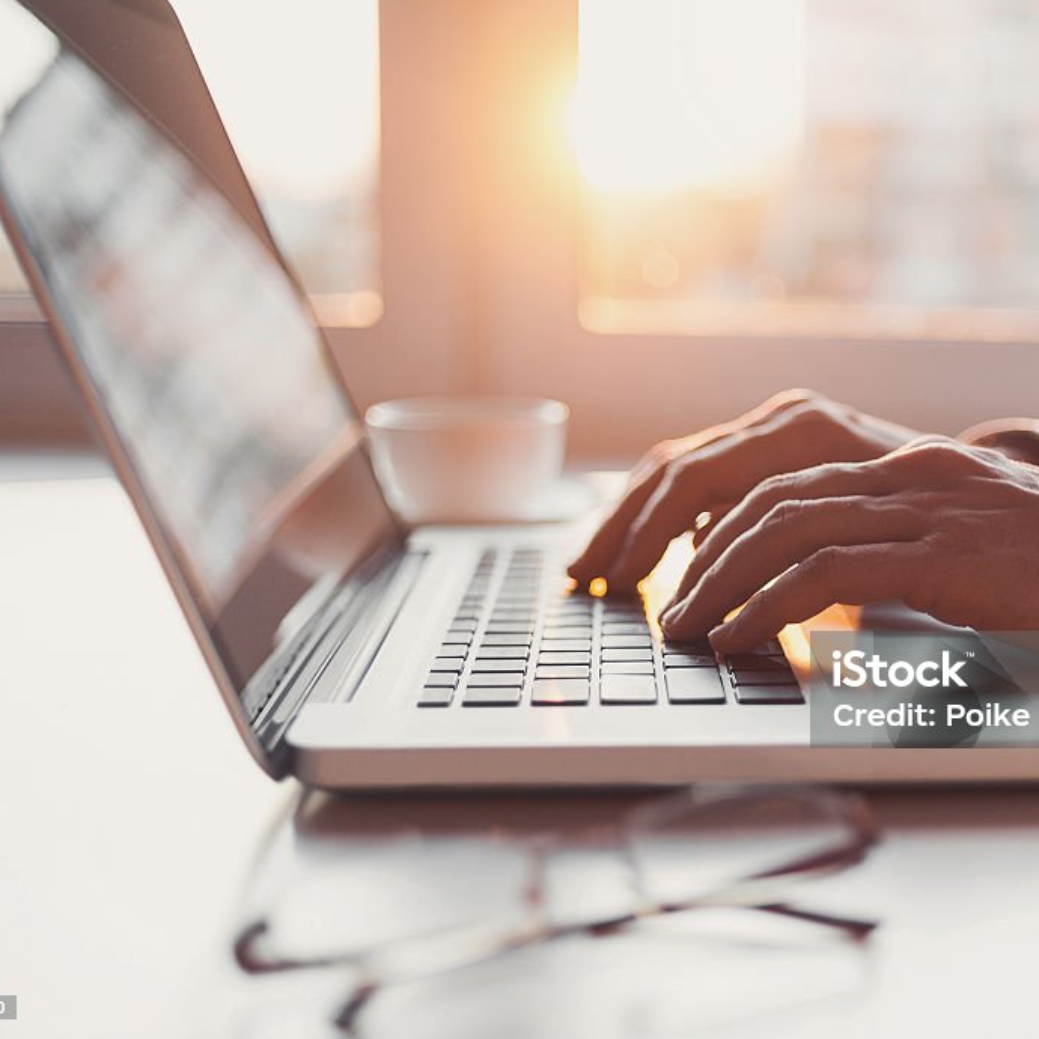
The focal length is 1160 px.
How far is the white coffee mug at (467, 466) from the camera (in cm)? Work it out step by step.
Opposite edges: (373, 456), (565, 456)
True span ~ 13.9 cm
Span in pixels = 565 - 373 = 192 px
Depth = focal length * true span / span in pixels = 1160 * 13.9 / 192 = 84.0 cm
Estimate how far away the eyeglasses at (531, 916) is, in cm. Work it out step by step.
Opposite edges: (235, 965), (881, 843)
True span ~ 18.8 cm
Span in pixels = sqrt((881 - 235)**2 + (965 - 843)**2) = 657 px
Depth = focal length * true span / span in pixels = 1160 * 18.8 / 657 = 33.2 cm
